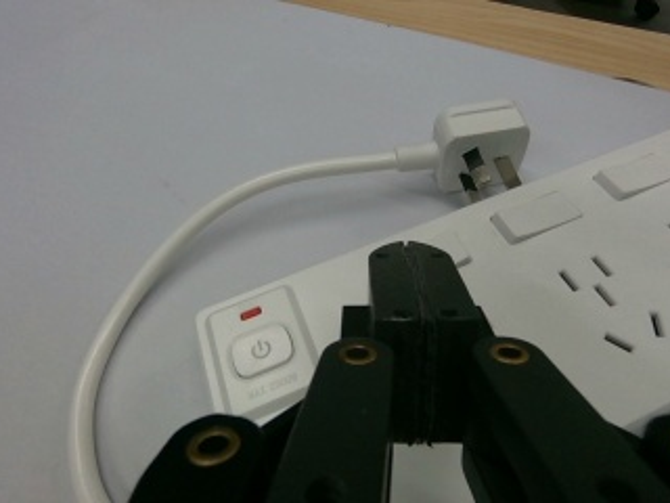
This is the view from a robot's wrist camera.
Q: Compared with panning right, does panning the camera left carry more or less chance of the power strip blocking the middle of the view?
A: Less.
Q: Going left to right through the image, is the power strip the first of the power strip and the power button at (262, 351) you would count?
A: No.
